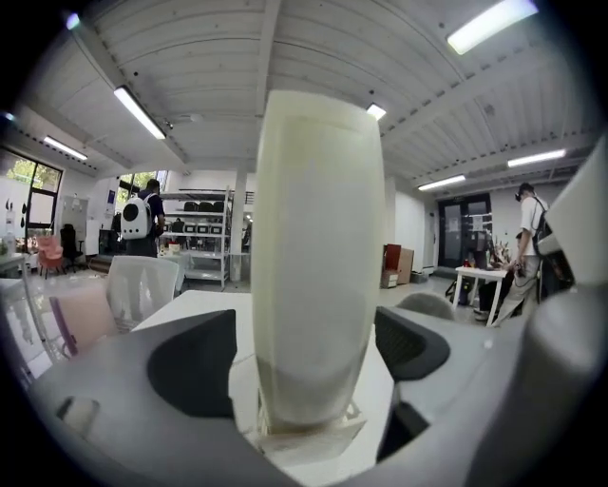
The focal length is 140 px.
### What's the camera's distance to point x=408, y=140?
1.97 m

### Nearer to camera: point x=188, y=158, or point x=411, y=222?
point x=188, y=158

### Which is the closer of the two, point x=398, y=165 or point x=207, y=193?
point x=207, y=193

### Checking: how far is point x=398, y=165 from point x=408, y=140?
1.00 m

### What's the z-distance of point x=238, y=273 from the camera?
3.06 m

### what is distance between point x=394, y=188 and point x=411, y=222
1.08 m

